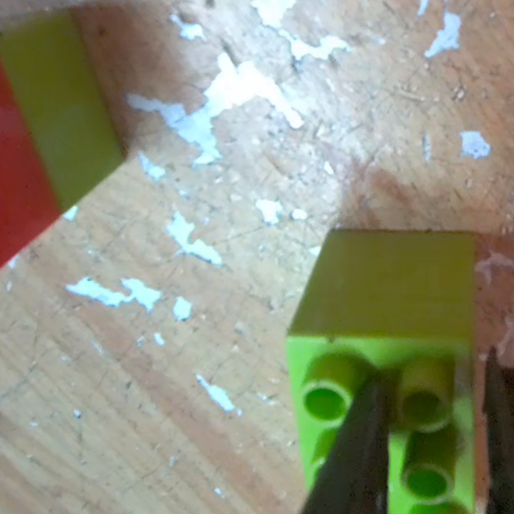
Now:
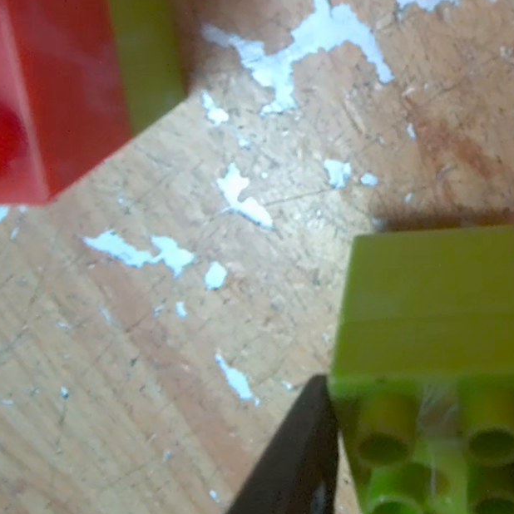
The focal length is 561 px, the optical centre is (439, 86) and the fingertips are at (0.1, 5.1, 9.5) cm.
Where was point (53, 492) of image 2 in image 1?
[86, 495]
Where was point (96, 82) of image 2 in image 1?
[13, 175]
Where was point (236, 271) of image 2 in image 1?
[199, 303]
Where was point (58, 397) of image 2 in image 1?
[73, 418]
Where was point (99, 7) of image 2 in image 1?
[8, 108]
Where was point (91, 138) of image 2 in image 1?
[13, 224]
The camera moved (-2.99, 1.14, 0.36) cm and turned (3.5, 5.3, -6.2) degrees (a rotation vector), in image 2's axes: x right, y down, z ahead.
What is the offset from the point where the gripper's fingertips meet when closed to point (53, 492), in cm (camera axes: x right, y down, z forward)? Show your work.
Same point in image 1: (86, 495)
Lens distortion: small
Without the rotation = (86, 495) rotated by (-3.5, -5.3, 6.2) degrees = (-62, 533)
Disparity in x = -62 − 53 = -115 px
Pixels from centre = -62 − 439 = -501 px
Depth = (focal length × move right − pixels from centre × move ahead) ÷ disparity = (561 × (-2.99) − (-501) × 0.36) ÷ (-115) = (-1677.39 − (-180.36)) ÷ (-115) = -1497.03 ÷ (-115) = 13.0 cm
Right of the camera ≈ -9.0 cm
Down from the camera ≈ 8.8 cm
From the fingertips = (right, down, depth) − fingertips = (-9.0, 8.8, 13.0) − (0.1, 5.1, 9.5) = (-9.1, 3.7, 3.5) cm
Between the fingers? no
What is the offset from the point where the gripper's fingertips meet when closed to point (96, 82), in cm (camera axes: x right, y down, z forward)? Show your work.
Same point in image 1: (13, 175)
Lens distortion: small
Without the rotation = (13, 175) rotated by (-3.5, -5.3, 6.2) degrees = (-90, 165)
Disparity in x = -90 − 96 = -186 px
Pixels from centre = -90 − 439 = -529 px
Depth = (focal length × move right − pixels from centre × move ahead) ÷ disparity = (561 × (-2.99) − (-529) × 0.36) ÷ (-186) = (-1677.39 − (-190.44)) ÷ (-186) = -1486.95 ÷ (-186) = 8.0 cm
Right of the camera = (x − centre x) × depth ÷ focal length = (96 − 439) × 8.0 ÷ 561 = -4.9 cm
Down from the camera = (y − centre y) × depth ÷ focal length = (82 − 86) × 8.0 ÷ 561 = -0.1 cm
From the fingertips = (right, down, depth) − fingertips = (-4.9, -0.1, 8.0) − (0.1, 5.1, 9.5) = (-5.0, -5.2, -1.5) cm
Between the fingers? no
